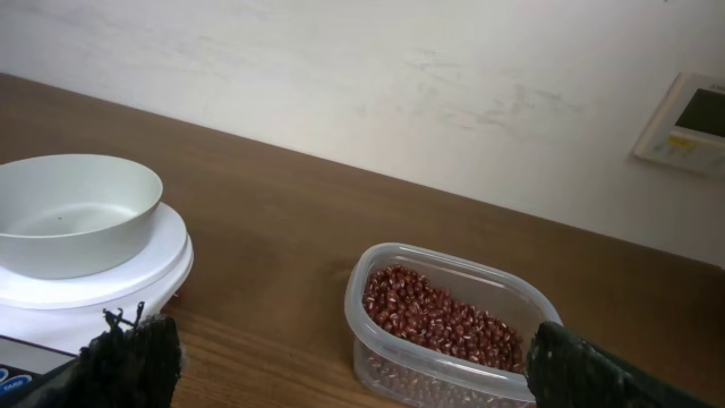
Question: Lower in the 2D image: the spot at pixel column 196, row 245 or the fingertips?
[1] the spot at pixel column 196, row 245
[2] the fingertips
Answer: 2

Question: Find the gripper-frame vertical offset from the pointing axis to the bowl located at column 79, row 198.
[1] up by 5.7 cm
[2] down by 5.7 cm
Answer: 2

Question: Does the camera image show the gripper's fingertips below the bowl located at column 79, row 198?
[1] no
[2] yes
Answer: 2

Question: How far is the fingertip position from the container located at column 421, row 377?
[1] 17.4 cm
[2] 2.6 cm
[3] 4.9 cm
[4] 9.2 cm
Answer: 1

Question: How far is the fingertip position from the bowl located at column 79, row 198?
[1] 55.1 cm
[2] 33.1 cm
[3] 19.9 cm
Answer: 2

